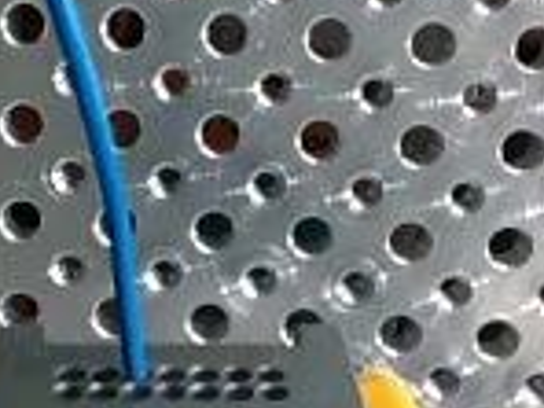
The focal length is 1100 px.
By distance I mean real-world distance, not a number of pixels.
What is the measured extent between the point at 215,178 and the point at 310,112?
0.02 metres

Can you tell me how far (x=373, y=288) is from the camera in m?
0.23

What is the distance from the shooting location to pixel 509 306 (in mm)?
236

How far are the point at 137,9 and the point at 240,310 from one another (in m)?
0.07

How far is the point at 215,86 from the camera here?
0.726 ft

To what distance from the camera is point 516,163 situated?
0.769ft

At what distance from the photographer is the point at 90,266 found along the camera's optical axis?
228 mm

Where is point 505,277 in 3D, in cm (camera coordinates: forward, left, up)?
(23.4, -4.8, -1.5)

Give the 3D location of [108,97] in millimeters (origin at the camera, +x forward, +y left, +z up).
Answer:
(220, 33, 21)

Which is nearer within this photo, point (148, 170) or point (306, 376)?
point (306, 376)

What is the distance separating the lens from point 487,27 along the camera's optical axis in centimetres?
22.3

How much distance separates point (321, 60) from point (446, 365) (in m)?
0.07

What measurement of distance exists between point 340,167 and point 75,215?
5.5cm

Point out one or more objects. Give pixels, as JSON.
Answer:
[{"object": "blue cable", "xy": [82, 82]}]

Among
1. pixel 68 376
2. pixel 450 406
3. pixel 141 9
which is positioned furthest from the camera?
pixel 450 406

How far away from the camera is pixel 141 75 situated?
22.0 centimetres

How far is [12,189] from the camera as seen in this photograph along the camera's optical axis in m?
0.22
